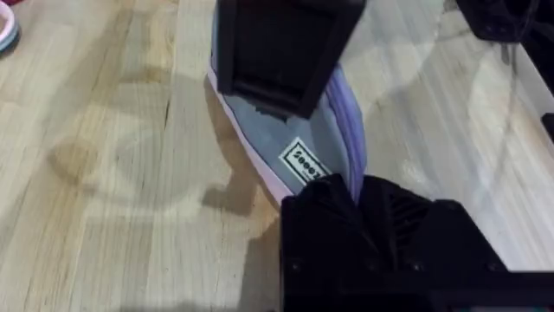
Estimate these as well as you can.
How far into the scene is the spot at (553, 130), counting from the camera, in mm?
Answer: roughly 348 mm
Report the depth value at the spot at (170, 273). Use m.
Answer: roughly 0.220 m
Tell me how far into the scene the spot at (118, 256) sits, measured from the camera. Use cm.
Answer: roughly 22.0 cm
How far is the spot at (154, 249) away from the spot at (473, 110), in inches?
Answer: roughly 13.8 in
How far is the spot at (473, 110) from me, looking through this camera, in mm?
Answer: roughly 349 mm
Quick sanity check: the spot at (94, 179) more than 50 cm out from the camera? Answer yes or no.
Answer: no
